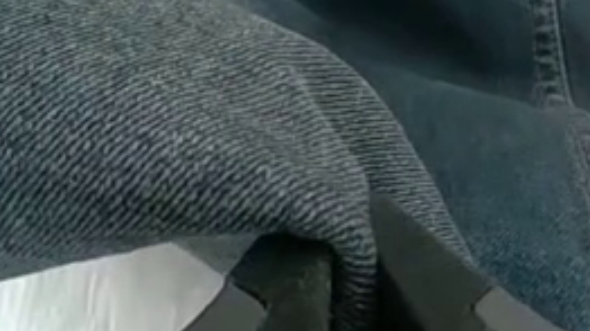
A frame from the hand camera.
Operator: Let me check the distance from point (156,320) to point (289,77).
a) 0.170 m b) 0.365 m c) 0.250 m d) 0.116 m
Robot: c)
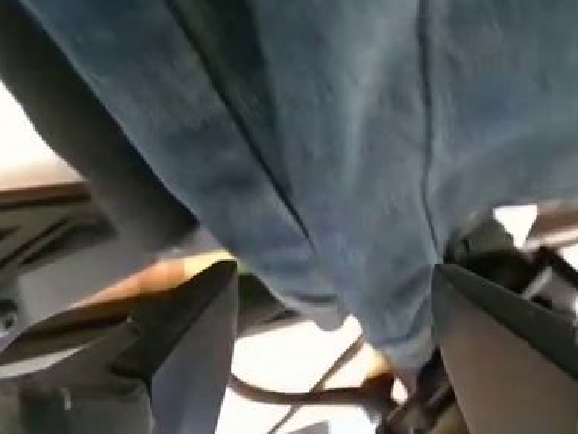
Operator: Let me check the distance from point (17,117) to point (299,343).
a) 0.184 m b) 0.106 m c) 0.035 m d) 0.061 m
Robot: a)
